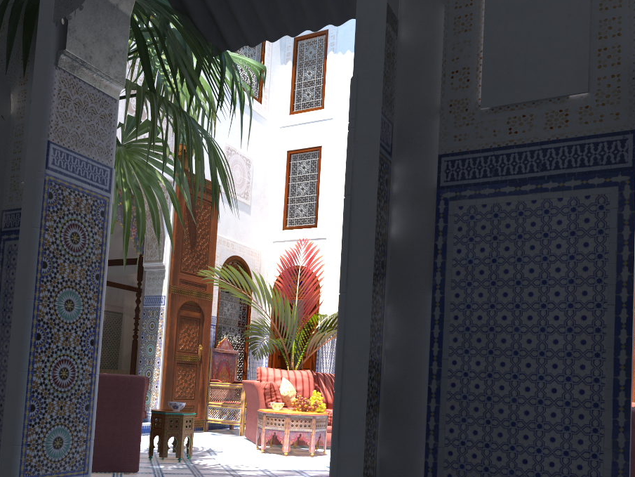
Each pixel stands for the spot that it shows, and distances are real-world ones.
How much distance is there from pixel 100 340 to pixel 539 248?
1.50 meters

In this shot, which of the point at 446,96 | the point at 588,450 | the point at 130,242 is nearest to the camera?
the point at 588,450

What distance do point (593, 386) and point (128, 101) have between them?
1.94 m

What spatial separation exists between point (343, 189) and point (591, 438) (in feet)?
19.5

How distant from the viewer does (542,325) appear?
1475 millimetres

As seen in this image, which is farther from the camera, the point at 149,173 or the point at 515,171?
the point at 149,173

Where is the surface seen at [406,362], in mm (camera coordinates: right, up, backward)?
(240, -331, -1622)

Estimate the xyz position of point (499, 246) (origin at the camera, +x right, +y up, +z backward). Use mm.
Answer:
(458, -23, -1570)

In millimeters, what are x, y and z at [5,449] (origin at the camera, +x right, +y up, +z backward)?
(-983, -659, -1849)

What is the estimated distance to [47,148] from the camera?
205 cm

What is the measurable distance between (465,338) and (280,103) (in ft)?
21.9

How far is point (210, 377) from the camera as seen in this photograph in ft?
20.2

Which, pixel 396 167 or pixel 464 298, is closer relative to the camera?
pixel 464 298

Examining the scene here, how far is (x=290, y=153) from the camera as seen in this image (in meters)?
7.68

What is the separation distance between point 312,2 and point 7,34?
49.0 inches

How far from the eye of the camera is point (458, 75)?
1735 millimetres

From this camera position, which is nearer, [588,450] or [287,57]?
[588,450]

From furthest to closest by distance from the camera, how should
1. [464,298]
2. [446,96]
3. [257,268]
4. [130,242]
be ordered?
[130,242] → [257,268] → [446,96] → [464,298]

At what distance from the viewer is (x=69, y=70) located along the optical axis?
2156 mm

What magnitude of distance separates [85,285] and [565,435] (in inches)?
62.8

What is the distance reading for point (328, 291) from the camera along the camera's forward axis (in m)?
6.99

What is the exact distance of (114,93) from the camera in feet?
7.63

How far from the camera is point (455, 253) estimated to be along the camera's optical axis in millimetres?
1619
